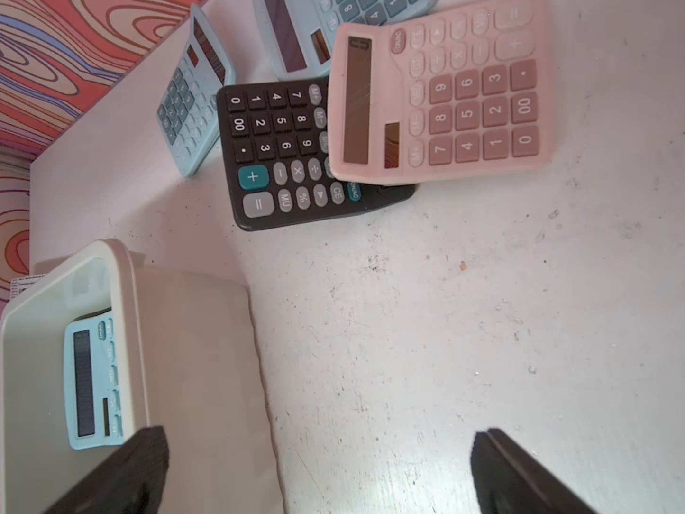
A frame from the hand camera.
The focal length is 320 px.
Imagine showing someone this image flipped left-to-right; which object would they see farther right, the light blue calculator at (89,353) or the black calculator at (285,188)?
(A) the black calculator
(B) the light blue calculator
(B)
To push the pink calculator at (440,86) toward the gripper, which side of it should your hand go on, left or right, as seen from the camera?
(A) left
(B) right
(B)
With x increasing rightward in the image, would sorting the list [the light blue calculator at (89,353), the pink calculator at (440,86)] by descending x leave it unchanged?
(A) no
(B) yes
(A)
Scanning this photo from bottom to top, which of the pink calculator at (440,86) or the light blue calculator at (89,353) do you reach last?
(A) the pink calculator
(B) the light blue calculator
(A)
